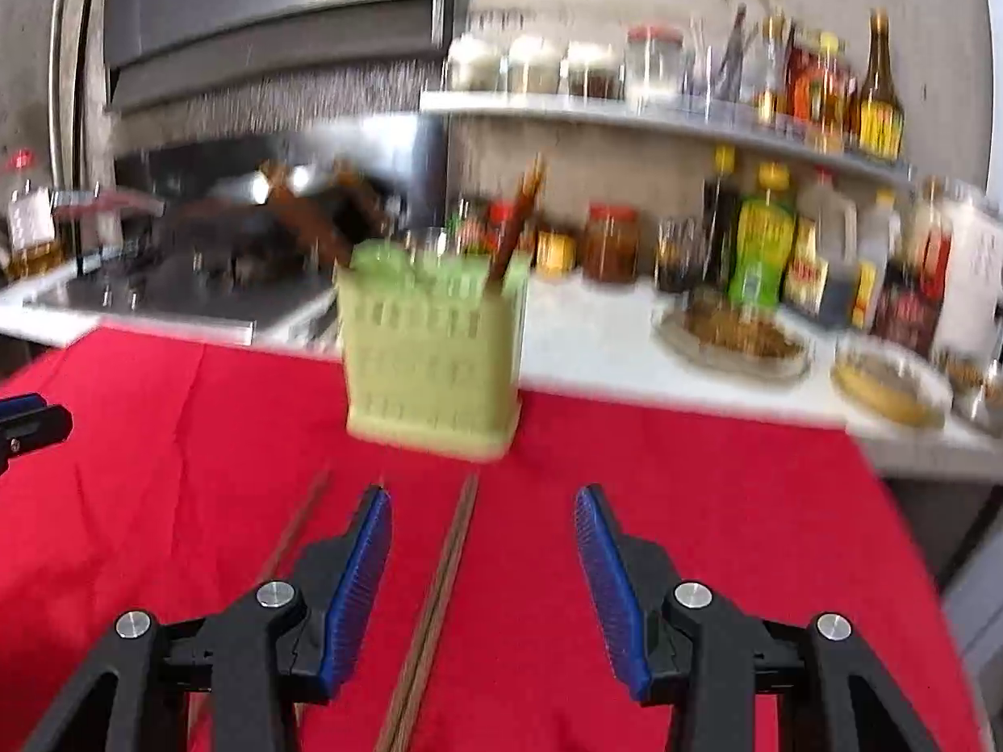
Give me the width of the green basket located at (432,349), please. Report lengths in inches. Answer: 5.3
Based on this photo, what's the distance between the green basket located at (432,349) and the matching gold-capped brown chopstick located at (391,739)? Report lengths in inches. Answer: 10.2
